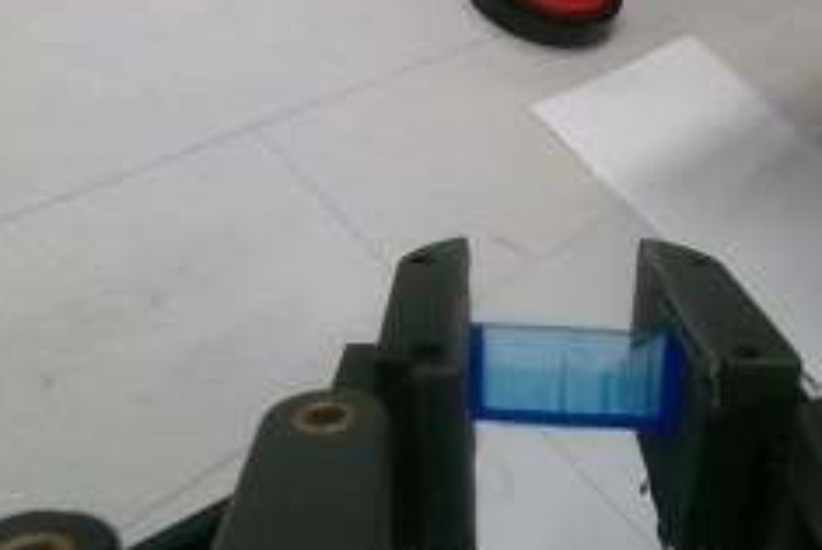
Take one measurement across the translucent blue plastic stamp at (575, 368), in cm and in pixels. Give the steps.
Physical size: about 1.2 cm
Edge pixels: (572, 421), (578, 331)
Size in the image = sqrt((578 - 572)^2 + (421 - 331)^2) = 90 px
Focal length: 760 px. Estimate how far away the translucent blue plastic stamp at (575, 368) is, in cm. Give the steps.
Depth = focal length * physical size / size in the image = 760 * 1.2 / 90 = 10.1 cm
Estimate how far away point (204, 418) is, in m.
0.188
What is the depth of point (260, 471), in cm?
7.1
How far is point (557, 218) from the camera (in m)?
0.261
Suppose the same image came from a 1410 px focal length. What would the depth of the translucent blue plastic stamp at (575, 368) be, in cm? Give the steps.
Depth = focal length * physical size / size in the image = 1410 * 1.2 / 90 = 18.8 cm
